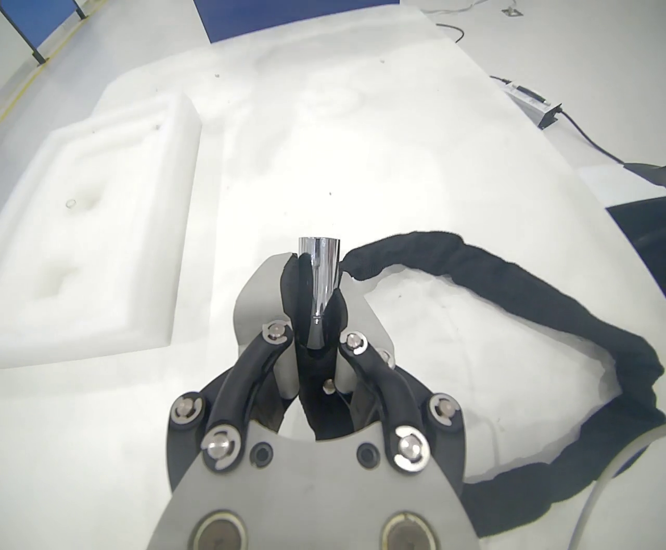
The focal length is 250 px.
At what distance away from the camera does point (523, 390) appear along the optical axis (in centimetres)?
15.0

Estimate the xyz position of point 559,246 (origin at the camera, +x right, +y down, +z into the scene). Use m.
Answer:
(0.193, -0.027, 0.189)

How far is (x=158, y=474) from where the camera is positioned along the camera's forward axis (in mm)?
157

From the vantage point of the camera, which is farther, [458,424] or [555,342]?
[555,342]

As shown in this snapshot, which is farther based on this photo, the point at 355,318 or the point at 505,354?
the point at 505,354

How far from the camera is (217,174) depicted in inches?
11.01

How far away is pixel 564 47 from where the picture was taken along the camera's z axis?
134.7 centimetres

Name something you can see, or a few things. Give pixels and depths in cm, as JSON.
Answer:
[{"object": "sleeve", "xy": [521, 292], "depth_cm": 16.1}, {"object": "shiny metal cylinder", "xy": [317, 276], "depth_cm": 10.8}, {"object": "white foam tray", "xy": [103, 218], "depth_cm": 22.8}]

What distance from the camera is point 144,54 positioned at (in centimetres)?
197.8

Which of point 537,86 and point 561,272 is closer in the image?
point 561,272

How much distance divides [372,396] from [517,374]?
141 mm

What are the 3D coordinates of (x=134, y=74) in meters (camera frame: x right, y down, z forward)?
(-0.358, -0.399, 0.446)

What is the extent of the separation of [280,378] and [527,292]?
172 millimetres

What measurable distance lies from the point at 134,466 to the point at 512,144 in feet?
1.406

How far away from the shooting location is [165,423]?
171 mm

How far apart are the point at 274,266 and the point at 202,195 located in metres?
0.211

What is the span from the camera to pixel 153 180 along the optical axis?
0.748 feet

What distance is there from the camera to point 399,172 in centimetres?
24.4
